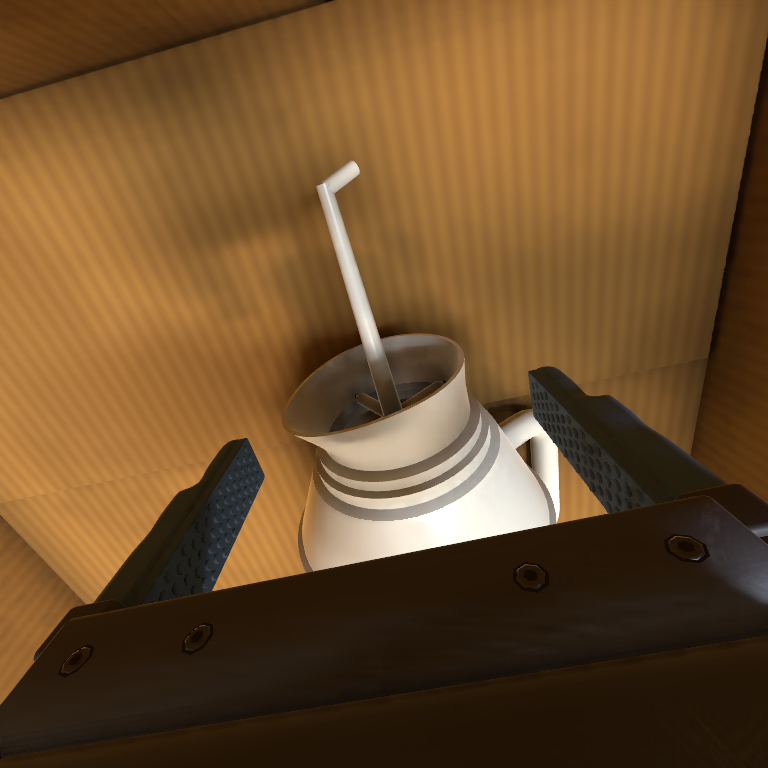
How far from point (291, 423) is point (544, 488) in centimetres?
13.6

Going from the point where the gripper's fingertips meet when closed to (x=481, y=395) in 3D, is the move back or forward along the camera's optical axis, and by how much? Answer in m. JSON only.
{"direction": "forward", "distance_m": 0.102}

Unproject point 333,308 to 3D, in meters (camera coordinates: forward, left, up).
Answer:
(0.223, 0.029, 0.044)

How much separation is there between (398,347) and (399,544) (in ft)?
0.313

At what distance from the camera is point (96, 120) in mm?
179

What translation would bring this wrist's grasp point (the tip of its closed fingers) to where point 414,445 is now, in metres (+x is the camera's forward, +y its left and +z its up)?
(-0.006, -0.010, -0.007)

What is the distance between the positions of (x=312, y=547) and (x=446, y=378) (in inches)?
4.02

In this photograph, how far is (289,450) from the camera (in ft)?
0.900

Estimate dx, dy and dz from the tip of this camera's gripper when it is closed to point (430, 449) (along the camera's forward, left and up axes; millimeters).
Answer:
(-3, -16, -9)

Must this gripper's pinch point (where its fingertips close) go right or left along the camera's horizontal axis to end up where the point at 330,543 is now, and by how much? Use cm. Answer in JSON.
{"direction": "left", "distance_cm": 2.5}

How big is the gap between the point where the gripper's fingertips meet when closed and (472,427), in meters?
0.037

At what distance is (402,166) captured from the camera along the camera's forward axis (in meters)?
0.191

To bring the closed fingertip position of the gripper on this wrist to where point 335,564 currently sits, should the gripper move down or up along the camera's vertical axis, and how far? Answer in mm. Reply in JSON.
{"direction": "down", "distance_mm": 60}

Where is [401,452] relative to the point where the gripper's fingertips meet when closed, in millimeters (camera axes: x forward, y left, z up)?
(-6, -5, -9)

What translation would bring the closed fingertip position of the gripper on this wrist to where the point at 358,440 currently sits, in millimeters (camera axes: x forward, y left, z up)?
(-12, 11, -4)

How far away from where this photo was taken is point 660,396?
262mm

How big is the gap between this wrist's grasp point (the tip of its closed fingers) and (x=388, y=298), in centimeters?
9.6

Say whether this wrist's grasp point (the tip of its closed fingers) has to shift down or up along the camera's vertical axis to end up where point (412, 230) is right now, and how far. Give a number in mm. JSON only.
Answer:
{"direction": "up", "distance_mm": 99}

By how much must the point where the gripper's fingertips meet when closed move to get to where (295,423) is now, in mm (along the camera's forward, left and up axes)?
(9, 39, 0)

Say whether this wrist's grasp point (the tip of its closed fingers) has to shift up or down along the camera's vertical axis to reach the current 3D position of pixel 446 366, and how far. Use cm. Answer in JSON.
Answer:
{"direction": "up", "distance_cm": 2.5}
